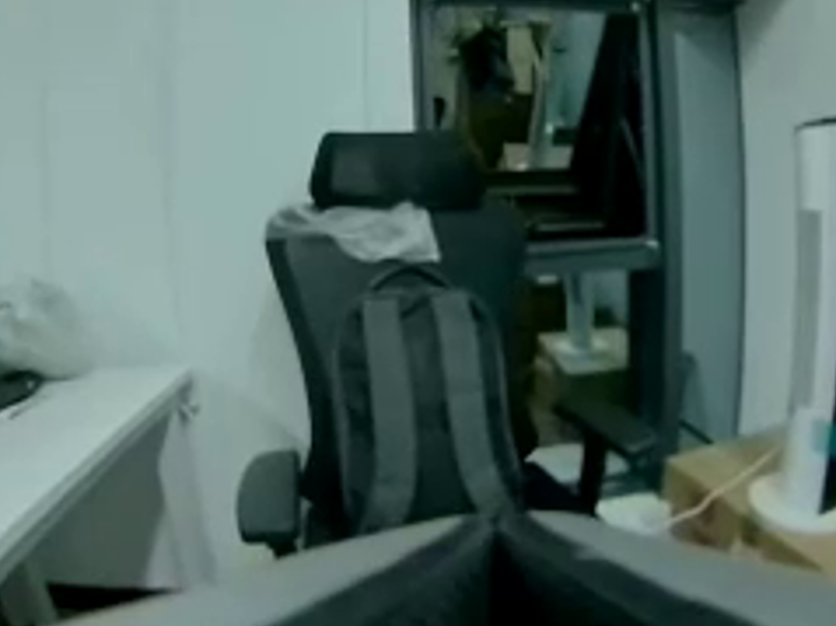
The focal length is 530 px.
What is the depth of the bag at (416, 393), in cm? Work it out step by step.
Actual size ~ 27.6 cm
Opposite edges: (338, 406), (504, 380)
Size in the image = sqrt((504 - 338)**2 + (406 - 380)**2) = 168 px
Distance = focal length * actual size / size in the image = 530 * 27.6 / 168 = 87.1 cm
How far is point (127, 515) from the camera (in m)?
1.261
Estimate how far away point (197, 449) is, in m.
1.319
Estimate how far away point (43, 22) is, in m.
1.132
